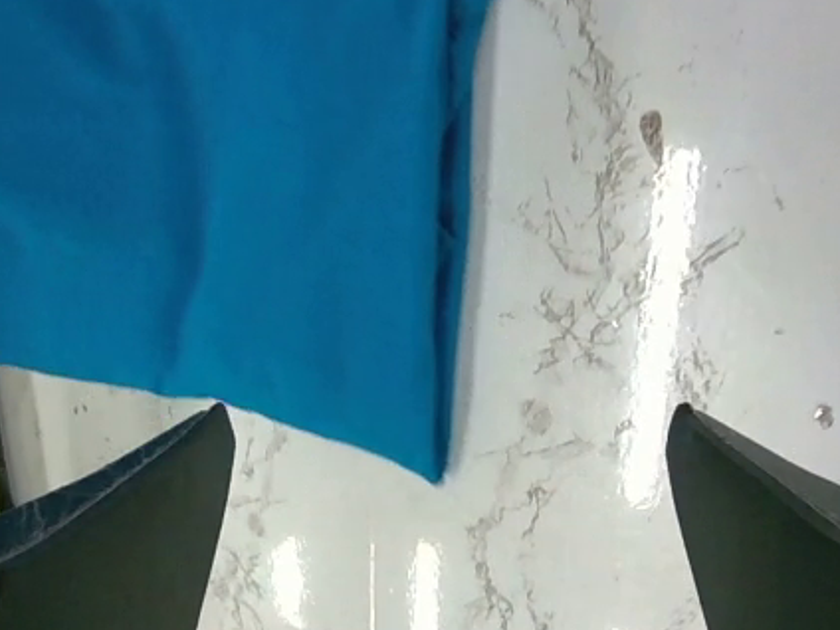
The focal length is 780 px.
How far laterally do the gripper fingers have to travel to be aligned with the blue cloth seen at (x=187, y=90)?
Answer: 9.2 centimetres to the left or so.
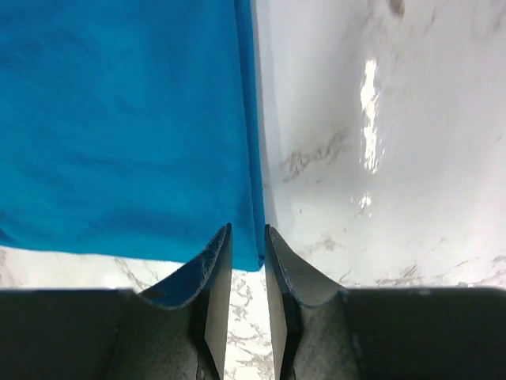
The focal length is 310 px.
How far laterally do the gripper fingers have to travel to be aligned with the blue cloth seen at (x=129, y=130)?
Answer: 6.3 centimetres to the left or so.
